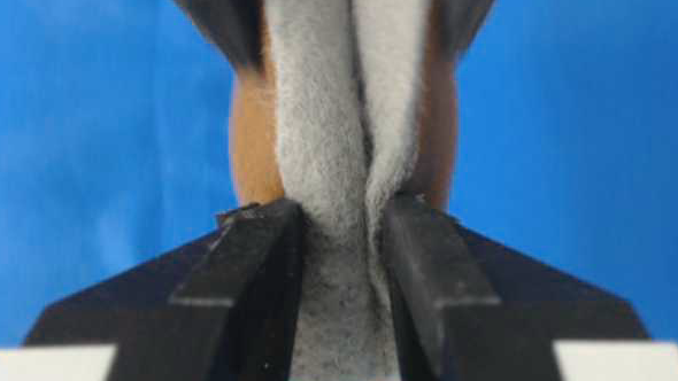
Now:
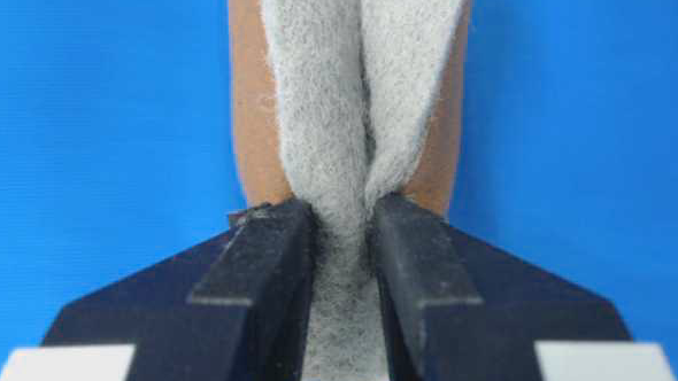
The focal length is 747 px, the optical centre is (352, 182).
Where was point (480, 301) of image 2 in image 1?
on the gripper
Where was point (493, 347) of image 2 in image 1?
on the gripper
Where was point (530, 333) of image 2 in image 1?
on the gripper
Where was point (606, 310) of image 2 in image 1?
on the gripper
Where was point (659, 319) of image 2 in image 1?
out of view
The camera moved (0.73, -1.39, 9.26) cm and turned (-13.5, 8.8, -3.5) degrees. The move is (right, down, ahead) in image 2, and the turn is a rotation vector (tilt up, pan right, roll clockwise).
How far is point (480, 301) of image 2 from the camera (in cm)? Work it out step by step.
Same point in image 1: it moves with the camera, so can't triangulate
Depth by eye ≈ 8.3 cm
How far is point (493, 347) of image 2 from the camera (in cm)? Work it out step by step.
Same point in image 1: it moves with the camera, so can't triangulate
Depth by eye ≈ 7.5 cm
